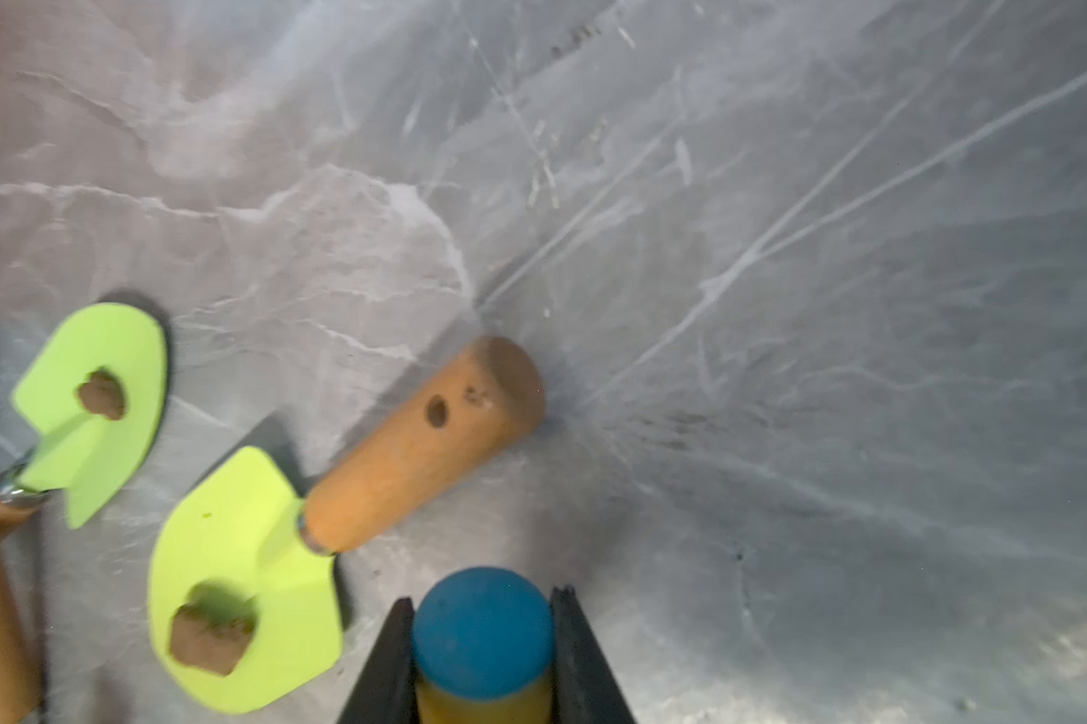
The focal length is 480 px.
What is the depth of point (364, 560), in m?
0.154
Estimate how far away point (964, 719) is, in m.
0.093
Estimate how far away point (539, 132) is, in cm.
13.6
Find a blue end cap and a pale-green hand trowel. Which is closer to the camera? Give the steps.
Blue end cap: at (482, 620), depth ~ 7.6 cm
Pale-green hand trowel: at (89, 390), depth ~ 20.6 cm
Compare the depths: 7.6 < 20.6
Answer: blue end cap
